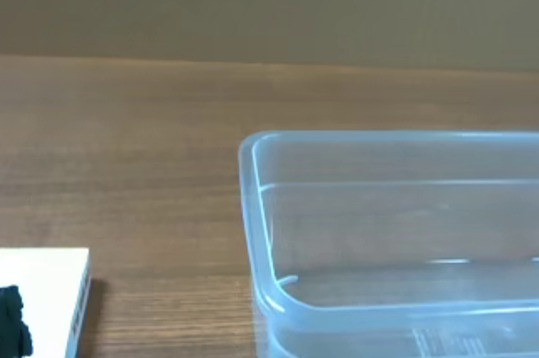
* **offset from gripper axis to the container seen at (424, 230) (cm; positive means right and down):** [8.5, 14.0]
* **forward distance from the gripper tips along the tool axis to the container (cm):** 20.9
